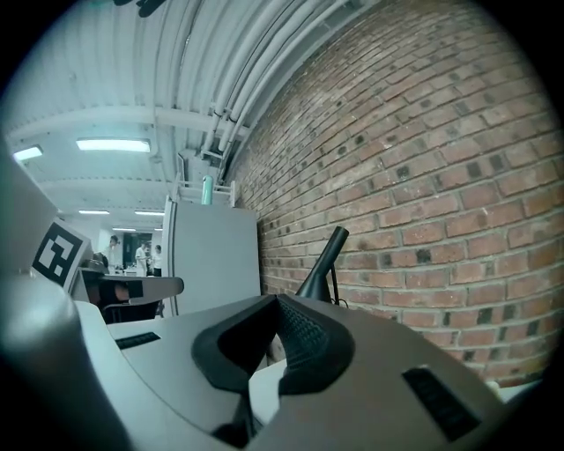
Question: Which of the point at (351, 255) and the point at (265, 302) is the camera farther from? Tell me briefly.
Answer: Farther: the point at (351, 255)

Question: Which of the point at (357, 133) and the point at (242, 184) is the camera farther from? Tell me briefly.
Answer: Farther: the point at (242, 184)

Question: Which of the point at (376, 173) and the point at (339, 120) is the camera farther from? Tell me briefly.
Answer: Farther: the point at (339, 120)

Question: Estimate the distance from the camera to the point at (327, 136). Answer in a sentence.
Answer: I'd say 49.9 centimetres.

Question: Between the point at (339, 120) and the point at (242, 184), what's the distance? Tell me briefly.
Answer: Just about 111.9 centimetres.

